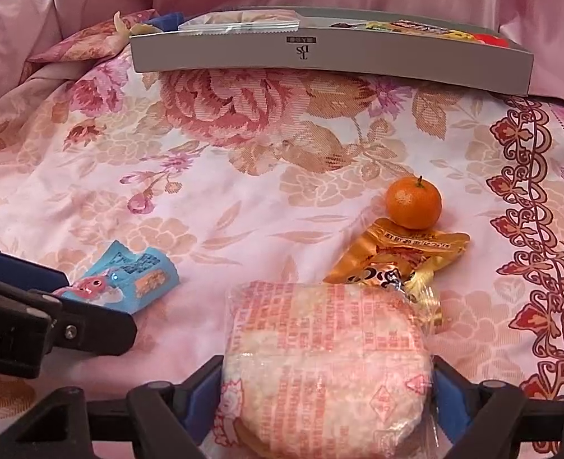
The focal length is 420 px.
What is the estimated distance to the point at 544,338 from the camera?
159mm

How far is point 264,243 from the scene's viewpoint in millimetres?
229

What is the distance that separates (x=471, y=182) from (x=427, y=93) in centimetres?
7.8

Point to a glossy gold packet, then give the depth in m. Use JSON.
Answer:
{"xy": [401, 253], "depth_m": 0.208}

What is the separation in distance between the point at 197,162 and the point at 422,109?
176 mm

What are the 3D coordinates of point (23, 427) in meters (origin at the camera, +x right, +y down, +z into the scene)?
(-0.053, 0.037, 0.065)

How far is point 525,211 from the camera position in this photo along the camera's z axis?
0.829 ft

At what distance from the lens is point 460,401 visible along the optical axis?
88 mm

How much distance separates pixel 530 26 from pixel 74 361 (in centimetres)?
57.4

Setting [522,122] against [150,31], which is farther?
[150,31]

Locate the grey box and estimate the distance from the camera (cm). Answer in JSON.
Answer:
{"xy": [331, 51], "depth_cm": 29.1}

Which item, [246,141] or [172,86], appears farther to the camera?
[172,86]

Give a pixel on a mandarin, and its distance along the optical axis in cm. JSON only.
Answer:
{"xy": [413, 203], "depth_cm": 23.7}

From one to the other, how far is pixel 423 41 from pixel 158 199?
0.216m

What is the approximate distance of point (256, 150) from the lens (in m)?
0.317

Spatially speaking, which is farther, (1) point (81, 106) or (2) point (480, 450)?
(1) point (81, 106)

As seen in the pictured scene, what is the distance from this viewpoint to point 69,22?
1.346 ft

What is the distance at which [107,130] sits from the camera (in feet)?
1.217

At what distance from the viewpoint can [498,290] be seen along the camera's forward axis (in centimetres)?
19.0

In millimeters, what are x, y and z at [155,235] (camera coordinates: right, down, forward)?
(-76, 3, 242)
